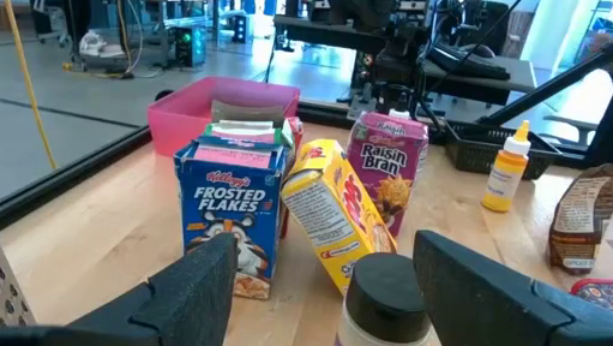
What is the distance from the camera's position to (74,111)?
121.68 inches

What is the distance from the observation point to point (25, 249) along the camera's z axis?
0.337m

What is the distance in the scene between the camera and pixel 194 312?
7.3cm

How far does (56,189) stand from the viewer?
0.422m

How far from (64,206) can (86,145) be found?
2.470 meters

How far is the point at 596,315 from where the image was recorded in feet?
0.207

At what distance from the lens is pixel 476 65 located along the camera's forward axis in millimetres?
1032

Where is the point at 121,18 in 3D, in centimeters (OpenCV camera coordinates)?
(-211.3, -176.0, 431.8)

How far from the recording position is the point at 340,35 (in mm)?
1171

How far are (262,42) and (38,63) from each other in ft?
9.264

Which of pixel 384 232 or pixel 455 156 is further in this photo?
pixel 455 156

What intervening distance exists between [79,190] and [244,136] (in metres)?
0.259

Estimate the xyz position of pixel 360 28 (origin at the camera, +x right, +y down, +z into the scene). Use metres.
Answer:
(0.075, -0.204, 0.554)

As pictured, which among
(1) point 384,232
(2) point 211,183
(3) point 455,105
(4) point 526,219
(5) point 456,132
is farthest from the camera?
(3) point 455,105

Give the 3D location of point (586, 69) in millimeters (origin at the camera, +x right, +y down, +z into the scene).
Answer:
(448, -167, 644)

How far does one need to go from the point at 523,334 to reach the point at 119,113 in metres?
3.502

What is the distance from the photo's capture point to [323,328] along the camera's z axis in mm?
303

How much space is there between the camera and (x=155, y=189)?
464 millimetres

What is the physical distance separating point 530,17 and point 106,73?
4898 millimetres

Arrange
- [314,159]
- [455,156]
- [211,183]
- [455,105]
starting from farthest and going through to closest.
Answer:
1. [455,105]
2. [455,156]
3. [314,159]
4. [211,183]

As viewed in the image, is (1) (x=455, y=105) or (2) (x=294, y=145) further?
(1) (x=455, y=105)

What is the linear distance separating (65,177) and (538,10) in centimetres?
532.9

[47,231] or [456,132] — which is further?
[456,132]
